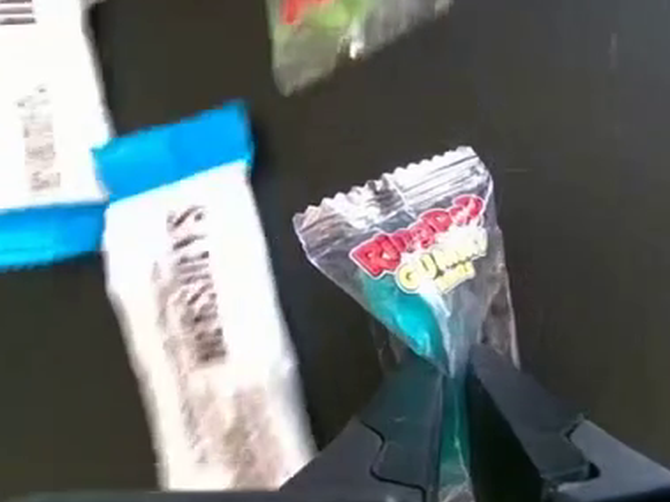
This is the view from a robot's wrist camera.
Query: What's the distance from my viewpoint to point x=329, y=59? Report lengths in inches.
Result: Looks like 4.6 in.
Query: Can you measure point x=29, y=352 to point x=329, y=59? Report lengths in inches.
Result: My estimate is 3.9 in.
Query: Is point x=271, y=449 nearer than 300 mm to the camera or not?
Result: Yes
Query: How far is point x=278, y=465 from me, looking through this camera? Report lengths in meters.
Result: About 0.114 m.
